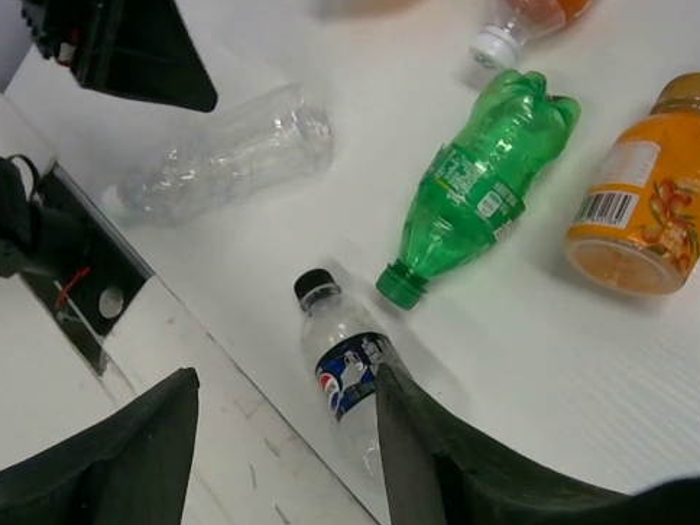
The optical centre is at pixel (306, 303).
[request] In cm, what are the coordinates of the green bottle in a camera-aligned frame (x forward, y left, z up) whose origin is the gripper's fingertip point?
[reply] (18.4, -10.3, 8.9)
